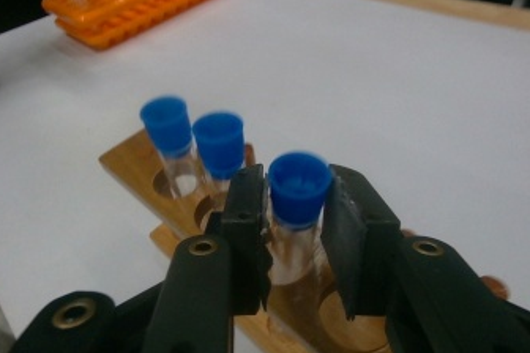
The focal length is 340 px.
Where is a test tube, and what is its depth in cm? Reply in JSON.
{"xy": [164, 117], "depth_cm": 11.6}
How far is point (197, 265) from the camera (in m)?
0.07
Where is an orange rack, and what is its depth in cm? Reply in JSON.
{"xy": [104, 18], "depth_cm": 41.8}
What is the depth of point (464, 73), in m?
0.32
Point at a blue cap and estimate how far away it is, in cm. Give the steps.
Location: (218, 126)
Edge pixels: (216, 112), (222, 178)
Size in pixels = sqrt((222 - 216)**2 + (178 - 112)**2) = 66 px
Physical size ~ 1.9 cm
Distance = focal length * physical size / size in pixels = 340 * 1.9 / 66 = 9.8 cm
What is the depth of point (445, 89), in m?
0.31
